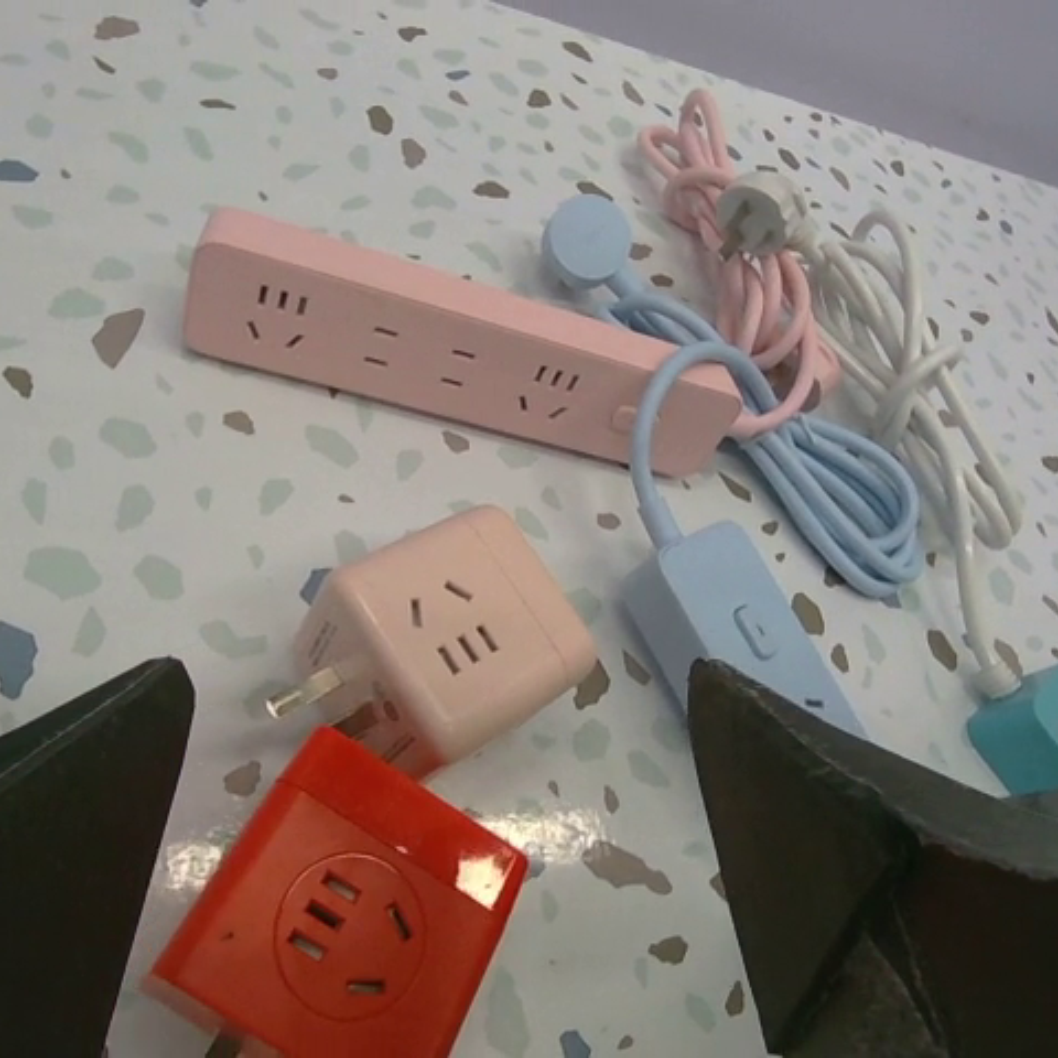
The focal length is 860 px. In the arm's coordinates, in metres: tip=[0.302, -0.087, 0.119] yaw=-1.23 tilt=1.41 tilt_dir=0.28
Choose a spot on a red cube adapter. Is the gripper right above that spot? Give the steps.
Red cube adapter: at (344, 926)
Where the gripper would land: (363, 764)
Gap right in the picture ~ -0.002 m
Gap up in the picture ~ -0.032 m
Picture right, in the arm's axes = (cos(yaw), sin(yaw)) = (cos(-1.23), sin(-1.23)) = (0.334, -0.942)
Picture up, in the arm's axes = (-sin(yaw), cos(yaw)) = (0.942, 0.334)
Move = gap right * picture right + gap up * picture up = -0.002 * (0.334, -0.942) + (-0.032) * (0.942, 0.334) = (-0.031, -0.009) m
Target = tip + move = (0.302, -0.087) + (-0.031, -0.009) = (0.271, -0.096) m
Distance to move = sqrt((-0.031)**2 + (-0.009)**2) = 0.032 m
Lined up (within 0.02 m)? 0.032 >= 0.02, so no
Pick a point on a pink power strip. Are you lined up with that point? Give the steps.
Pink power strip: at (296, 303)
Where the gripper would land: (363, 764)
Gap right in the picture ~ -0.029 m
Gap up in the picture ~ 0.156 m
Picture right, in the arm's axes = (cos(yaw), sin(yaw)) = (cos(-1.23), sin(-1.23)) = (0.334, -0.942)
Picture up, in the arm's axes = (-sin(yaw), cos(yaw)) = (0.942, 0.334)
Move = gap right * picture right + gap up * picture up = -0.029 * (0.334, -0.942) + 0.156 * (0.942, 0.334) = (0.137, 0.079) m
Target = tip + move = (0.302, -0.087) + (0.137, 0.079) = (0.439, -0.008) m
Distance to move = sqrt(0.137**2 + 0.079**2) = 0.158 m
Lined up (within 0.02 m)? 0.158 >= 0.02, so no
